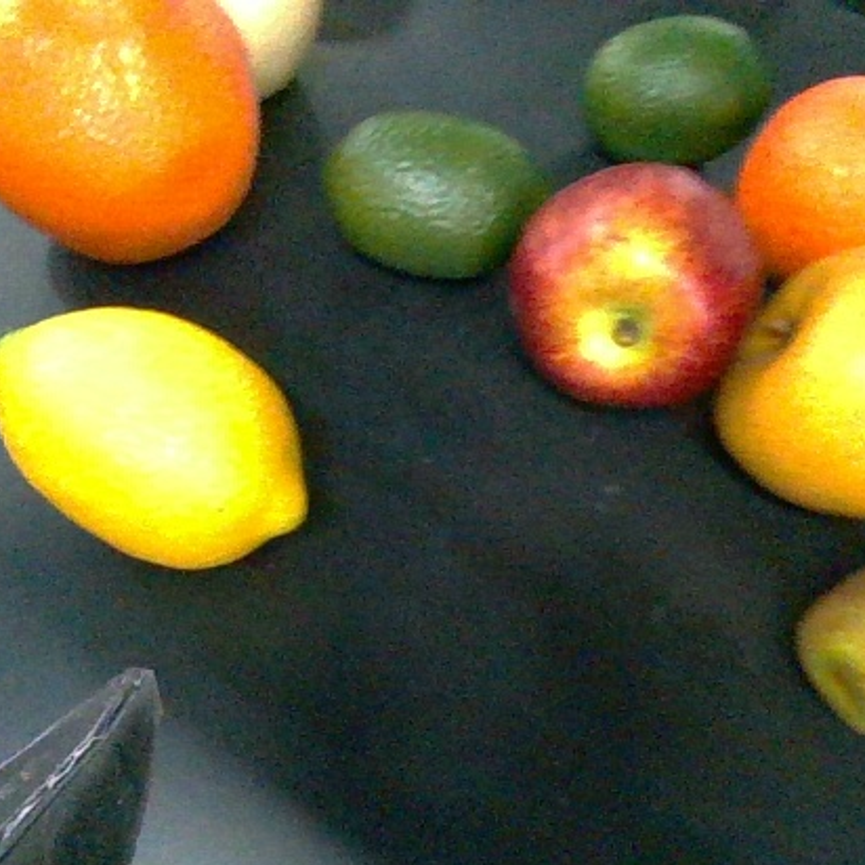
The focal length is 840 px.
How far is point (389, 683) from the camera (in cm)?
23.3
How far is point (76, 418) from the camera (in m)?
0.204
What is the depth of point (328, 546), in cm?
25.1
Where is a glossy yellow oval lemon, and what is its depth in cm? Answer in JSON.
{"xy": [152, 435], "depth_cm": 20.4}
